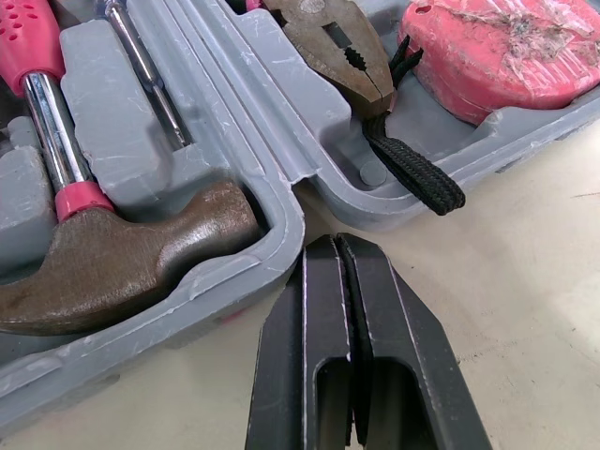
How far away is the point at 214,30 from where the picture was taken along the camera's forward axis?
0.110m

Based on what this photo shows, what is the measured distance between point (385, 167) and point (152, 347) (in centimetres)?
7.3

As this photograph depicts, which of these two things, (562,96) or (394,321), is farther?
(562,96)

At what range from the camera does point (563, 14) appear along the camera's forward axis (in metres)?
0.112

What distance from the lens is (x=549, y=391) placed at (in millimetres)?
86

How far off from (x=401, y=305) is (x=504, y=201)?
0.192ft

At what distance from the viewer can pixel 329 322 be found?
0.065 meters

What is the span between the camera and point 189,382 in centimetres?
8.7

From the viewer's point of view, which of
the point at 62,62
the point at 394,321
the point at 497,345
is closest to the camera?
the point at 394,321

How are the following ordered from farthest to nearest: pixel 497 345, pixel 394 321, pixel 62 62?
pixel 62 62
pixel 497 345
pixel 394 321

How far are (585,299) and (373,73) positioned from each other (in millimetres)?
85

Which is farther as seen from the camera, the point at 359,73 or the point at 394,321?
the point at 359,73

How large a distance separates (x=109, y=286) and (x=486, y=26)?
0.128 meters

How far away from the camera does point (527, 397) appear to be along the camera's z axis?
86mm

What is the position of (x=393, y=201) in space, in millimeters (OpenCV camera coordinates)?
(22, -6, 85)

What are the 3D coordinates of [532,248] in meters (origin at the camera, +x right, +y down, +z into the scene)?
(0.064, 0.006, 0.100)

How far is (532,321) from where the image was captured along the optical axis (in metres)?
0.093

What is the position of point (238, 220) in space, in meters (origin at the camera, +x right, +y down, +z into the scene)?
(-0.014, -0.002, 0.084)

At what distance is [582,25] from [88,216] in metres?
0.152

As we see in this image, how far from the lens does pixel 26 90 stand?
0.105 metres

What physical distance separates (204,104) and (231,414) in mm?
79

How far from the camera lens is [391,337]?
6.1cm

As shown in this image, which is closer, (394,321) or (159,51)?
(394,321)
